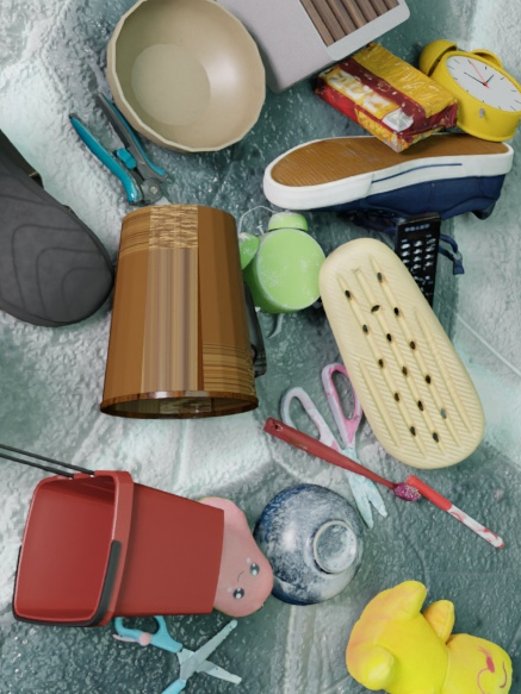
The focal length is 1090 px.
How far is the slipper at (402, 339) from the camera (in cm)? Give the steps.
Opposite edges: (343, 243), (453, 465)
Physical size parallel to the image plane ≈ 24.9 cm
Size in the image = sqrt((453 - 343)^2 + (465 - 243)^2) = 248 px
Depth = focal length * physical size / size in the image = 1090 * 24.9 / 248 = 109.4 cm
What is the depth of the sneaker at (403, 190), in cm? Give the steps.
Opposite edges: (261, 184), (506, 177)
Physical size parallel to the image plane ≈ 25.2 cm
Size in the image = sqrt((506 - 261)^2 + (184 - 177)^2) = 245 px
Depth = focal length * physical size / size in the image = 1090 * 25.2 / 245 = 112.1 cm
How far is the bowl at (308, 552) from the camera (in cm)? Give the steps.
Opposite edges: (307, 483), (307, 605)
Physical size parallel to the image plane ≈ 11.5 cm
Size in the image = 605 - 483 = 122 px
Depth = focal length * physical size / size in the image = 1090 * 11.5 / 122 = 102.7 cm
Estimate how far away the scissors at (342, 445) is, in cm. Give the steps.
Opposite edges: (288, 388), (374, 525)
Physical size parallel to the image plane ≈ 16.0 cm
Size in the image = sqrt((374 - 288)^2 + (525 - 388)^2) = 162 px
Depth = focal length * physical size / size in the image = 1090 * 16.0 / 162 = 107.7 cm
